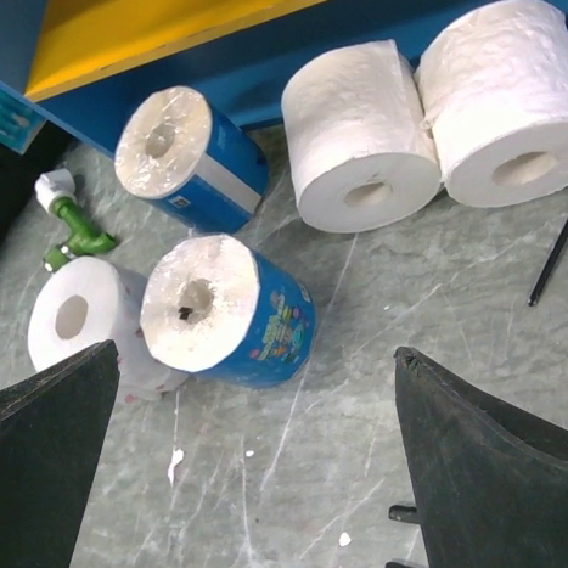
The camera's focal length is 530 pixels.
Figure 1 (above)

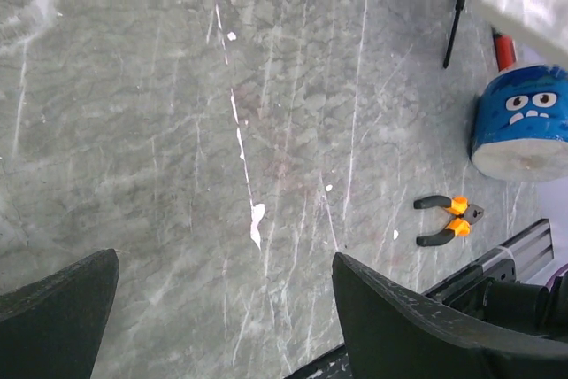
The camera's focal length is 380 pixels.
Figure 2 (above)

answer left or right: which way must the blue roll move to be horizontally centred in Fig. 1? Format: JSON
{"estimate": "right"}
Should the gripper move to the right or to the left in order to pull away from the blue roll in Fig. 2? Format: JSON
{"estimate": "left"}
